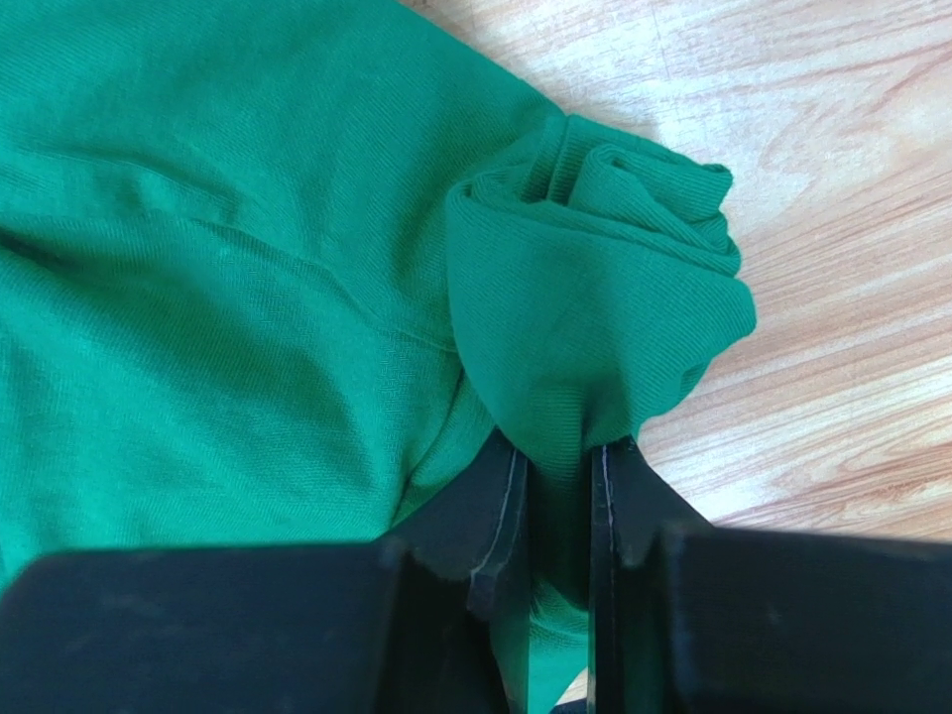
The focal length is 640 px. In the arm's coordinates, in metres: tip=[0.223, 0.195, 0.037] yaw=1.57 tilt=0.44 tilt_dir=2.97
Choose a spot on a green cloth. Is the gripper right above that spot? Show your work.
Green cloth: pixel (312, 264)
Spot straight below the gripper: (555, 428)
Gap right in the picture ≈ -0.054 m
Gap up in the picture ≈ 0.037 m
Picture right, in the arm's axes = (cos(yaw), sin(yaw)) = (cos(1.57), sin(1.57)) = (0.001, 1.000)
Picture up, in the arm's axes = (-sin(yaw), cos(yaw)) = (-1.000, 0.001)
Move = gap right × picture right + gap up × picture up = -0.054 × (0.001, 1.000) + 0.037 × (-1.000, 0.001) = (-0.037, -0.054) m
Goal = tip + move = (0.223, 0.195) + (-0.037, -0.054) = (0.186, 0.141) m
Distance to move = √((-0.037)² + (-0.054)²) = 0.065 m
Lined up (within 0.02 m)? 0.065 ≥ 0.02, so no
